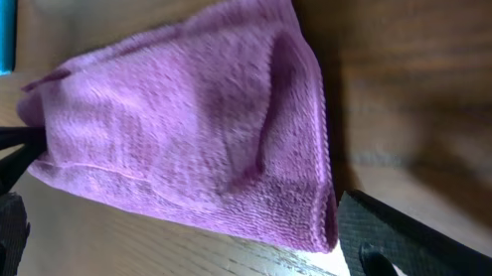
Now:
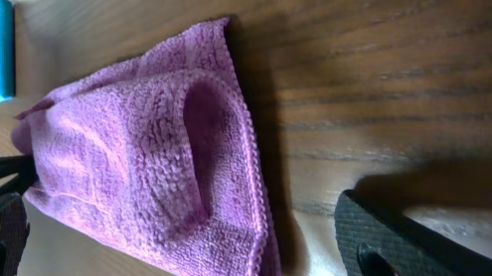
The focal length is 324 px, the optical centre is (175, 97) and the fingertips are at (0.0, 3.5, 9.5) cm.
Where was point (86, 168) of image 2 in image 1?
[112, 135]
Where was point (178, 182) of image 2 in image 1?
[249, 132]
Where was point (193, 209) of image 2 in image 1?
[249, 164]
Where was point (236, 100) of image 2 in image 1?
[308, 55]
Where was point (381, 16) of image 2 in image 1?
out of view
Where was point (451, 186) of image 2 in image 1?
out of view
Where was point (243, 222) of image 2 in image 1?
[302, 175]
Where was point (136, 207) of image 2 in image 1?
[203, 155]
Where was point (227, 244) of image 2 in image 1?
[285, 196]
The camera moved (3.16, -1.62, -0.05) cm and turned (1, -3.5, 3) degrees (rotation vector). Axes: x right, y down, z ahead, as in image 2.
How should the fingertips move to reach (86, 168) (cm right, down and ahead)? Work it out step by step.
Same point in image 1: (112, 135)
Lens distortion: small
Without the rotation = (112, 135) rotated by (-1, 3.5, -3) degrees = (134, 143)
Parallax in x = 134 - 86 = 48 px
Pixels from centre = 134 - 175 = -41 px
Depth = (focal length × move right - pixels from centre × move ahead) / parallax = (324 × 3.16 - (-41) × (-0.05)) / 48 = (1023.84 - 2.05) / 48 = 1021.79 / 48 = 21.3 cm
Right of the camera = (x - centre x) × depth / focal length = (86 - 175) × 21.3 / 324 = -5.9 cm
Down from the camera = (y - centre y) × depth / focal length = (168 - 97) × 21.3 / 324 = 4.7 cm
From the fingertips = (right, down, depth) - fingertips = (-5.9, 4.7, 21.3) - (0.0, 3.5, 9.5) = (-5.9, 1.2, 11.8) cm
Between the fingers? no
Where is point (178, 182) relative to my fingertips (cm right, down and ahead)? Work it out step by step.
Same point in image 1: (249, 132)
Lens distortion: small
Without the rotation = (249, 132) rotated by (-1, 3.5, -3) degrees = (272, 134)
Parallax in x = 272 - 178 = 94 px
Pixels from centre = 272 - 175 = 97 px
Depth = (focal length × move right - pixels from centre × move ahead) / parallax = (324 × 3.16 - 97 × (-0.05)) / 94 = (1023.84 - (-4.85)) / 94 = 1028.69 / 94 = 10.9 cm
Right of the camera = (x - centre x) × depth / focal length = (178 - 175) × 10.9 / 324 = 0.1 cm
Down from the camera = (y - centre y) × depth / focal length = (182 - 97) × 10.9 / 324 = 2.9 cm
From the fingertips = (right, down, depth) - fingertips = (0.1, 2.9, 10.9) - (0.0, 3.5, 9.5) = (0.1, -0.6, 1.4) cm
Between the fingers? no
